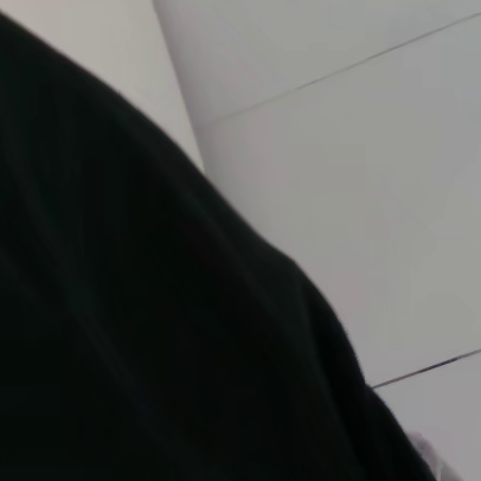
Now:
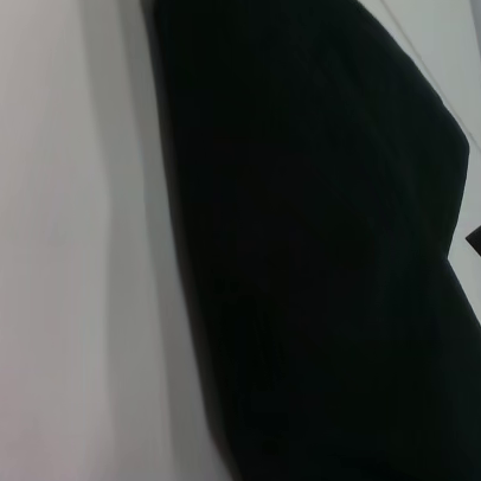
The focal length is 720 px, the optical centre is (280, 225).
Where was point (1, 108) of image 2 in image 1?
out of view
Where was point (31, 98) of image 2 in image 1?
out of view
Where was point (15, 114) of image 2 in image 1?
out of view
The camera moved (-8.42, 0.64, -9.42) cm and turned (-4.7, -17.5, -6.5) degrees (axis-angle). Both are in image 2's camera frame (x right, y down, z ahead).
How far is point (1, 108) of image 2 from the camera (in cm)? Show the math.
In image 1: out of view, so can't triangulate
Estimated depth ≈ 15.6 cm
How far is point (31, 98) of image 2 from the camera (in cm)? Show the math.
In image 1: out of view, so can't triangulate
Estimated depth ≈ 16.5 cm
